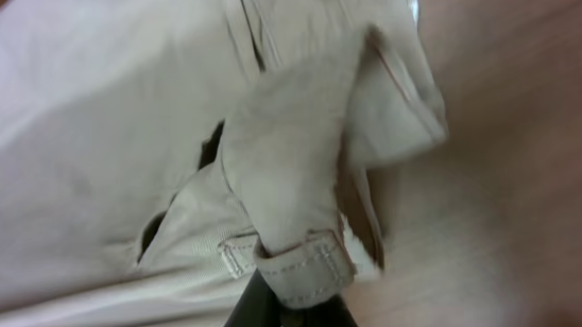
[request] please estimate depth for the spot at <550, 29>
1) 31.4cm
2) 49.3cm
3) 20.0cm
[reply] 3) 20.0cm
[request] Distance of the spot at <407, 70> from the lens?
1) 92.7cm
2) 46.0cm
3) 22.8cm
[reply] 3) 22.8cm
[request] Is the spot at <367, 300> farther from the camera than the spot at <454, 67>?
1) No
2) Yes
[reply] 2) Yes
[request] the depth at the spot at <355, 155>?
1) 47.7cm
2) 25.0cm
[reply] 2) 25.0cm
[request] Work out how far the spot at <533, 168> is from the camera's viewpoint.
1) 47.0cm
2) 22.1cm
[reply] 2) 22.1cm
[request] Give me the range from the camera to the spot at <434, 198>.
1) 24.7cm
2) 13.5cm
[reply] 1) 24.7cm
